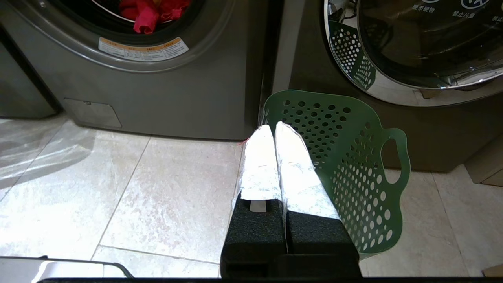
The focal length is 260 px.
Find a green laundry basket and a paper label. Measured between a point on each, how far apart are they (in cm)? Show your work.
Green laundry basket: at (336, 122), depth ≈ 69.9 cm
Paper label: at (161, 52), depth ≈ 64.5 cm
Difference across the image ≈ 49.2 cm
Depth difference = 69.9 − 64.5 = 5.4 cm
Straight-line distance = √(difference across the image² + depth difference²) = √(49.2² + 5.4²) = 49.5 cm
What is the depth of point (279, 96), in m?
0.648
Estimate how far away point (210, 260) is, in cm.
68.7
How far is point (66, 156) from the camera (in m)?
0.863
